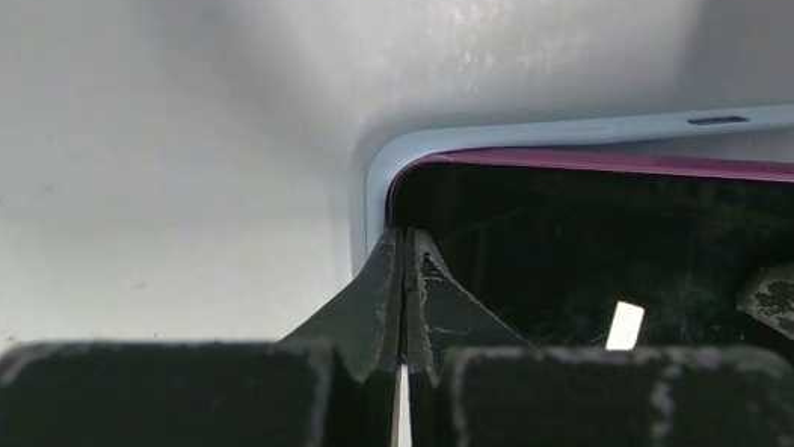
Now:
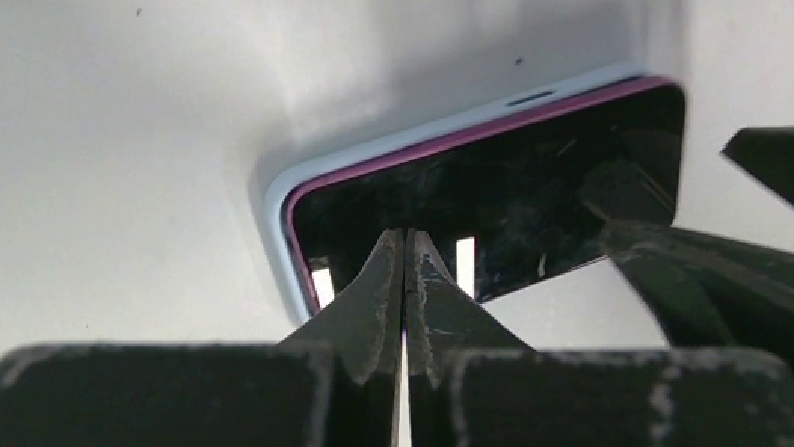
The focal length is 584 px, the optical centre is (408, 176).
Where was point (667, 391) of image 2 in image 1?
on the gripper
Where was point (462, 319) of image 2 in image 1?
on the gripper
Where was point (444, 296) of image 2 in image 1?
on the gripper
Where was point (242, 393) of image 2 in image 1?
on the gripper
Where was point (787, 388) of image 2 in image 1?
on the gripper
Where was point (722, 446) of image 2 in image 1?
on the gripper
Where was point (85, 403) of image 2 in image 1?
on the gripper
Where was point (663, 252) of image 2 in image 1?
moved
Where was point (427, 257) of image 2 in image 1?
on the gripper
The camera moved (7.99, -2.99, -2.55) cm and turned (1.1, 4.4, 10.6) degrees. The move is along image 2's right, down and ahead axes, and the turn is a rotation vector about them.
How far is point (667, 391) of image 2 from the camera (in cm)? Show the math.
In image 1: it moves with the camera, so can't triangulate
Estimated depth ≈ 3.1 cm
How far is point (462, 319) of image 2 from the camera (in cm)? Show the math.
In image 1: it moves with the camera, so can't triangulate
Estimated depth ≈ 8.8 cm
